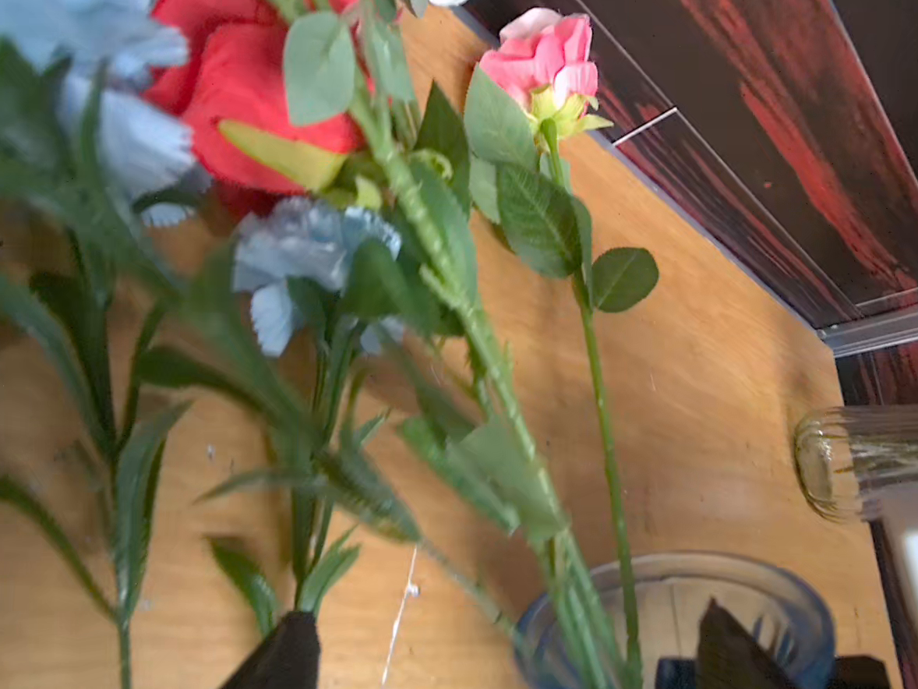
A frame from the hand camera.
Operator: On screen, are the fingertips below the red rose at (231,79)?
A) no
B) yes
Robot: B)
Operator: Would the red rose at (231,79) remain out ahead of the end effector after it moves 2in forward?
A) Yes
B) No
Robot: A)
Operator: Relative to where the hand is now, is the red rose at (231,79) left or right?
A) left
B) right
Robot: A)
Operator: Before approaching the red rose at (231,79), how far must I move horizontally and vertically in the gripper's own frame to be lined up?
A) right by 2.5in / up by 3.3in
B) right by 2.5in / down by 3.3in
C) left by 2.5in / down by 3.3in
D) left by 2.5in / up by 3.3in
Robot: D)
